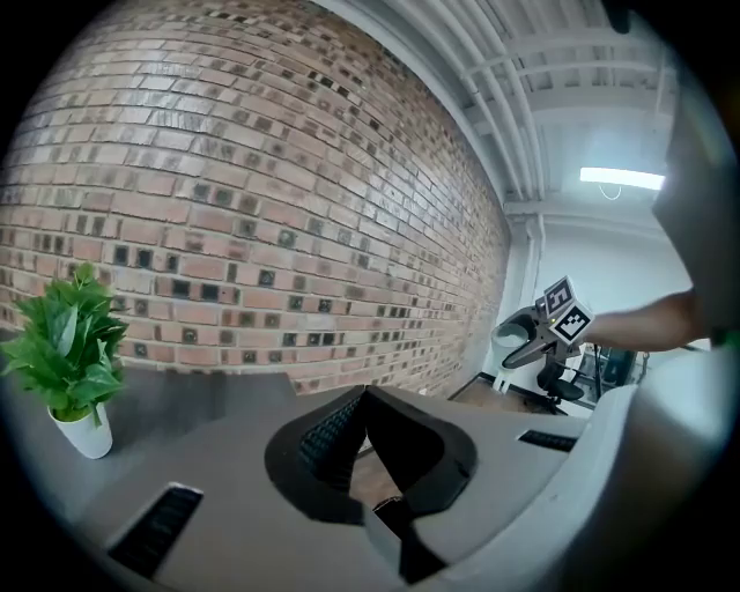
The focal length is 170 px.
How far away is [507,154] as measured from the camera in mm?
1050

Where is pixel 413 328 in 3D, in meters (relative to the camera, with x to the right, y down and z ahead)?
(0.236, 0.184, 0.912)

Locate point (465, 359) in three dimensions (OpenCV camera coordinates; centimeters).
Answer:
(102.7, 69.0, 167.3)

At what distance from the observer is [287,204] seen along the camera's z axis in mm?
429

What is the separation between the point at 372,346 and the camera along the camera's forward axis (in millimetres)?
745

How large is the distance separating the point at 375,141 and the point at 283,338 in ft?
2.56

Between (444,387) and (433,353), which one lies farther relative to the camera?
(444,387)

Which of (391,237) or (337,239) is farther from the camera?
(391,237)

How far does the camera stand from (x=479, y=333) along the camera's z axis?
181.3 cm

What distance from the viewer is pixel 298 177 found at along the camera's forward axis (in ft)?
1.40

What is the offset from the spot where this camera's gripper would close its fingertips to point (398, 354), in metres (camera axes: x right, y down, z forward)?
(0.142, 0.258, 0.766)

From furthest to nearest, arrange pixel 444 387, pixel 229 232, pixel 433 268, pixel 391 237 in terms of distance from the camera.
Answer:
pixel 444 387 → pixel 433 268 → pixel 391 237 → pixel 229 232

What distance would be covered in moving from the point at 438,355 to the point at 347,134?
4.499ft

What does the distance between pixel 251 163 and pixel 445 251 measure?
99.8 cm

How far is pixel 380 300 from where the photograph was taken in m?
0.72

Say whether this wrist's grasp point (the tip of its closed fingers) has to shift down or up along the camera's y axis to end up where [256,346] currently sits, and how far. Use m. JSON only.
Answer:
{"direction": "down", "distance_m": 0.098}

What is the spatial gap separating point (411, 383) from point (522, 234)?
2.83 m

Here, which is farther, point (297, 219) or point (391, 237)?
point (391, 237)

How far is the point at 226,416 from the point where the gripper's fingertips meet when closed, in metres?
0.41

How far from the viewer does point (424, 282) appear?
0.90m

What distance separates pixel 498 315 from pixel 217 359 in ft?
10.23

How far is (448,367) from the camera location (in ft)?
4.55

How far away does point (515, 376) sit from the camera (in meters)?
1.97

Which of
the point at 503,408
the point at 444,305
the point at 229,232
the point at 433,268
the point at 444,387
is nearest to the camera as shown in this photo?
the point at 229,232

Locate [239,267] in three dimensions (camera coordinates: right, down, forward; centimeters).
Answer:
(-33.5, -7.0, 38.9)

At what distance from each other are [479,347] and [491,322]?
47.6cm

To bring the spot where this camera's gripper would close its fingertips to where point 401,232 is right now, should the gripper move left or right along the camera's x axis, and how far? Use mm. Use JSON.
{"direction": "right", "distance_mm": 131}
